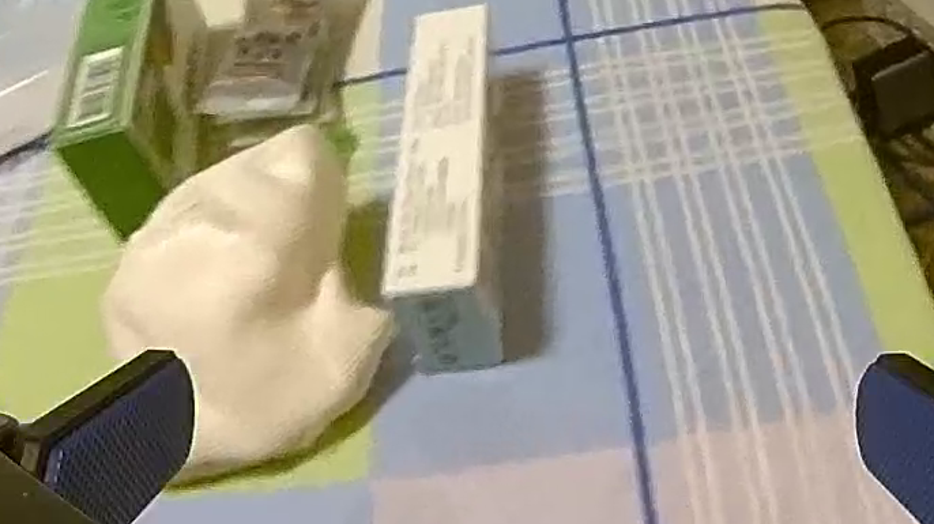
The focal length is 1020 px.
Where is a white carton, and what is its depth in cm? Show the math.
Pixel: (441, 241)
Opposite edges: (394, 190), (495, 187)
Apparent span = sqrt((495 - 394)**2 + (190 - 187)**2) = 101 px
Physical span ~ 3.0 cm
Depth = focal length * physical span / apparent span = 1020 * 3.0 / 101 = 30.3 cm
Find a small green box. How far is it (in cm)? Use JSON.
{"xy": [123, 136], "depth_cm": 32.6}
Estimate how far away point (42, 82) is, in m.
0.440
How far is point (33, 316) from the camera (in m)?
0.342
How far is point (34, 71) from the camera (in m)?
0.449
